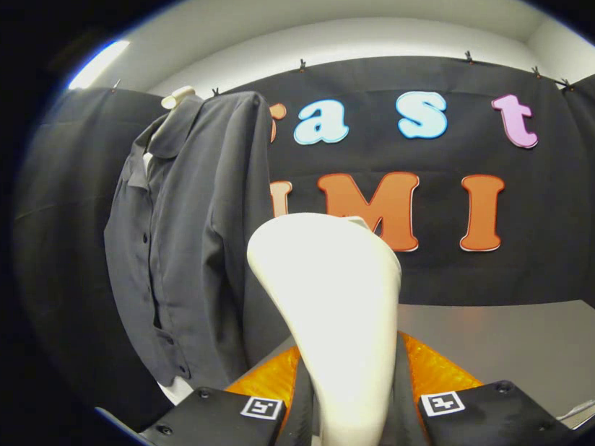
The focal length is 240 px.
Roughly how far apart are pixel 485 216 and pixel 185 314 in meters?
0.963

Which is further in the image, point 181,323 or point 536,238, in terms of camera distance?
point 536,238

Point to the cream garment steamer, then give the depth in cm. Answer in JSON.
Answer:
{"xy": [333, 299], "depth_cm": 10.6}

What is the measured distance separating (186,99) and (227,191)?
26.0cm

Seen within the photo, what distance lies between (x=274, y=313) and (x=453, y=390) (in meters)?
0.256

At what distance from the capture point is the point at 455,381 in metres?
0.060

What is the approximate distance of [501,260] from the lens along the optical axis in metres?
0.652

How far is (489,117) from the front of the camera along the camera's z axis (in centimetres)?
62.7

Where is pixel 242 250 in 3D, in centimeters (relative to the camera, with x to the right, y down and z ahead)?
(-6.5, 3.4, 27.0)

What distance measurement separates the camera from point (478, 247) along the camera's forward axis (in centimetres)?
69.6

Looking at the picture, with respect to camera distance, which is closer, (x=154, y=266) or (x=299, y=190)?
(x=154, y=266)

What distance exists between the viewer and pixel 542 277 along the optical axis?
55.1 centimetres

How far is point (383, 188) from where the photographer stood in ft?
2.732

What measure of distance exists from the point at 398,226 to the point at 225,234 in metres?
0.727

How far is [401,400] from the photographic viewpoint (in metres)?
0.058

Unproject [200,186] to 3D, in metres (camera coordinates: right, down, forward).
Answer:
(-0.134, -0.058, 0.301)

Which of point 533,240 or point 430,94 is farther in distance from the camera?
point 430,94

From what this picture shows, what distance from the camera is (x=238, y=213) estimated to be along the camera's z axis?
26.8 centimetres
